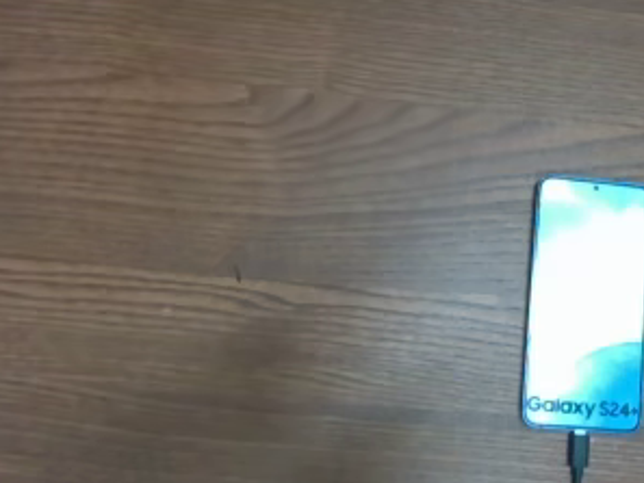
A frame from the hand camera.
Query: Work out how far the spot at pixel x=573, y=328 is from the camera's viewpoint.
Result: approximately 41.8 cm
Query: Depth reading at the spot at pixel x=92, y=423?
Result: approximately 44.2 cm
Query: Guess how far the spot at pixel x=558, y=354 is from the lens.
Result: approximately 41.6 cm
